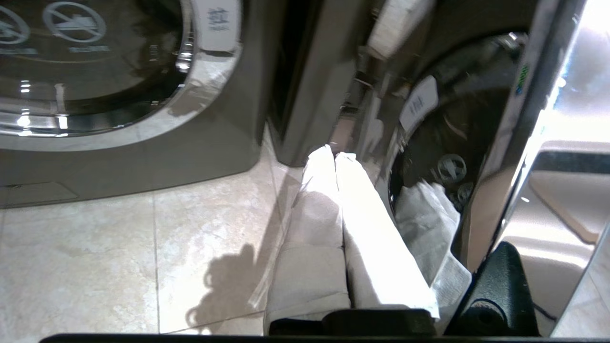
the spot at pixel (86, 136) depth value - 49.6 cm
the spot at pixel (184, 316) depth estimate - 74.2 cm
sensor-to-spot at pixel (25, 321) distance - 67.7 cm
the spot at pixel (169, 141) depth (from camera) - 62.2 cm
nearer item, the spot at pixel (253, 206) vs the spot at pixel (87, 136) - The spot at pixel (87, 136)
3D dist the spot at pixel (169, 141) to the spot at pixel (86, 136) - 15.0 cm
